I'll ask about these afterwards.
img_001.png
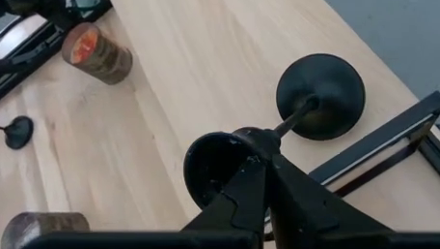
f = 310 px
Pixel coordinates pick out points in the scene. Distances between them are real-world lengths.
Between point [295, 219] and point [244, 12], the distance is 28.9cm.
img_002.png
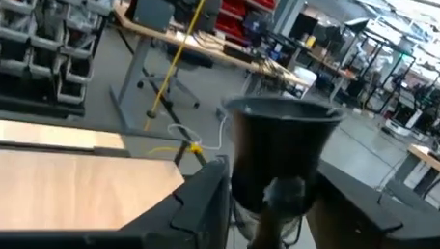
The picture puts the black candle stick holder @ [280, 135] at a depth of 8.0cm.
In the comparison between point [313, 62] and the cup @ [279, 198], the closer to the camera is the cup @ [279, 198].
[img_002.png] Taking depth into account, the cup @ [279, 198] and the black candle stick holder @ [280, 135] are 1.8cm apart.
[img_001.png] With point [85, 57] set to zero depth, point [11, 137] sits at 14.0cm.
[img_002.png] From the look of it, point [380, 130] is 540.1cm from the camera.
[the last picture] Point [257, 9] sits 506.9cm from the camera.
